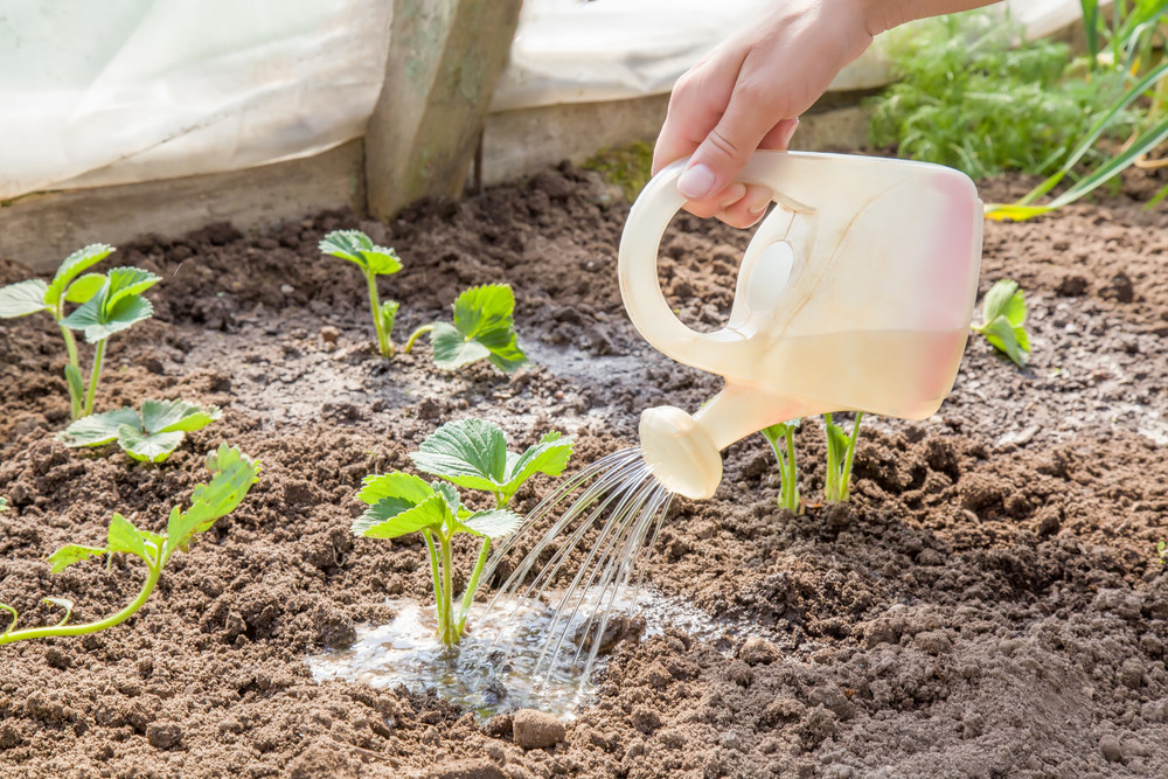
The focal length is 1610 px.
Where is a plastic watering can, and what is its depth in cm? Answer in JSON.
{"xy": [814, 303], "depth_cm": 103.8}
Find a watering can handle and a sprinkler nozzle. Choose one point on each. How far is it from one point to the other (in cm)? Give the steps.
Watering can handle: at (645, 263), depth ≈ 103.8 cm
Sprinkler nozzle: at (680, 452), depth ≈ 107.0 cm
Gap in the image plane ≈ 12.6 cm
Depth gap = 107.0 − 103.8 = 3.2 cm
Total distance = √(gap in the image plane² + depth gap²) = √(12.6² + 3.2²) = 13.0 cm
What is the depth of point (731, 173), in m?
1.06
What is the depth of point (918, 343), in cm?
103.3
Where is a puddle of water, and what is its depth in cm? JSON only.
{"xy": [496, 654], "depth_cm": 120.4}
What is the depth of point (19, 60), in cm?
157.3
